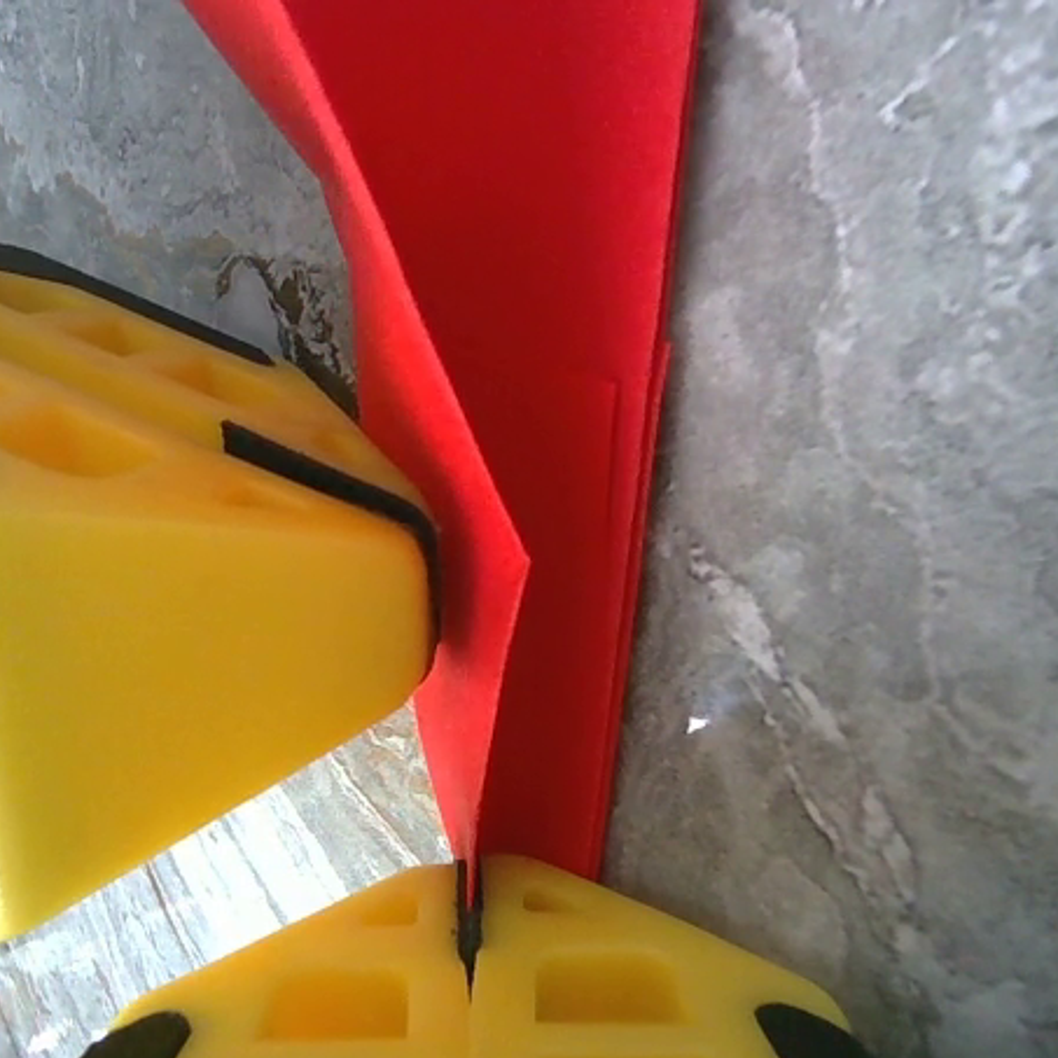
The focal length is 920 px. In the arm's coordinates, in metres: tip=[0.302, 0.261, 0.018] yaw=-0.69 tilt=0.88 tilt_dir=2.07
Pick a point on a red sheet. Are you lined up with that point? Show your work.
Red sheet: at (489, 141)
Spot straight below the gripper: (507, 888)
Offset right in the picture: about 0.012 m
Offset up in the picture: about 0.071 m
Picture right, in the arm's axes = (cos(yaw), sin(yaw)) = (cos(-0.69), sin(-0.69)) = (0.771, -0.637)
Picture up, in the arm's axes = (-sin(yaw), cos(yaw)) = (0.637, 0.771)
Move = offset right * picture right + offset up * picture up = 0.012 * (0.771, -0.637) + 0.071 * (0.637, 0.771) = (0.054, 0.047) m
Target = tip + move = (0.302, 0.261) + (0.054, 0.047) = (0.356, 0.308) m
Length of the move = sqrt(0.054^2 + 0.047^2) = 0.072 m
Lined up (within 0.02 m)? 0.072 >= 0.02, so no
